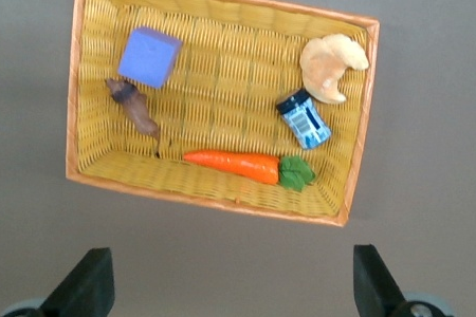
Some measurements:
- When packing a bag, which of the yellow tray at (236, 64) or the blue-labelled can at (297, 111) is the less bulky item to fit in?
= the blue-labelled can
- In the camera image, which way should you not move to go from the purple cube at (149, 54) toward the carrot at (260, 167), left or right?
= left
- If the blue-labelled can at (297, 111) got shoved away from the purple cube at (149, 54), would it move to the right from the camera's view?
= yes
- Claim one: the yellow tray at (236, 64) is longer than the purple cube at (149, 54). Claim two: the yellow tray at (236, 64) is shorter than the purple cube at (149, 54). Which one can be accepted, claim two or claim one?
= claim one
